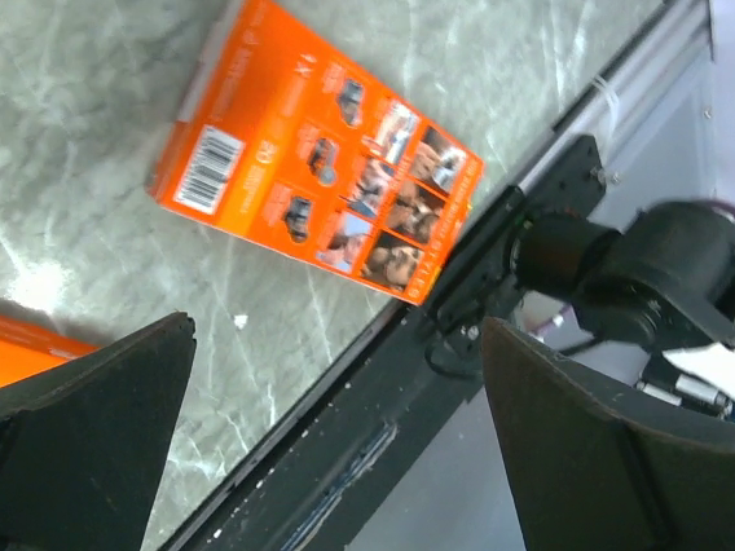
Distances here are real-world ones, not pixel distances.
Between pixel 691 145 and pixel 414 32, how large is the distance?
39.0 centimetres

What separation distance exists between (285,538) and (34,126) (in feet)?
0.976

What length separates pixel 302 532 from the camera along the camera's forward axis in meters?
0.354

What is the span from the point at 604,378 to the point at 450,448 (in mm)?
360

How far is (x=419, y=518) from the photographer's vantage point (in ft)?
1.447

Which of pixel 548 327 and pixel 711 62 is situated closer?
pixel 548 327

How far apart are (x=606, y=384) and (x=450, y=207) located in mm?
225

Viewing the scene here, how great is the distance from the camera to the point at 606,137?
423 mm

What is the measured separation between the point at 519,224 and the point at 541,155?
0.188ft

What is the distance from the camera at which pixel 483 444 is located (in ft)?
1.525

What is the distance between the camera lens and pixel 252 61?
21.2 cm

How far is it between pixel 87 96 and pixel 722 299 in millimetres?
335

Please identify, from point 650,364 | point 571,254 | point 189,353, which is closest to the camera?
point 189,353

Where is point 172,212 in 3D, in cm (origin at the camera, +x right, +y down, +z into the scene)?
(-9.3, -3.0, 23.8)

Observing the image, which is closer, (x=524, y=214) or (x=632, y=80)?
(x=524, y=214)

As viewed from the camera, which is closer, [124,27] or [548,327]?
[124,27]

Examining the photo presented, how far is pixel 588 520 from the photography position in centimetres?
8.1

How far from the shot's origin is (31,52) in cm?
18.6

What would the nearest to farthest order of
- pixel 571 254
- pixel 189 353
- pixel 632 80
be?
pixel 189 353 → pixel 571 254 → pixel 632 80

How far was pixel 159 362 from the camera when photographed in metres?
0.123

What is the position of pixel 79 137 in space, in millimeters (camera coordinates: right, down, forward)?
(-119, -57, 205)

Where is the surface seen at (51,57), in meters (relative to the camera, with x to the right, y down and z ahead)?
(-0.123, -0.085, 0.190)

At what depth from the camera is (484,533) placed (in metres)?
0.523
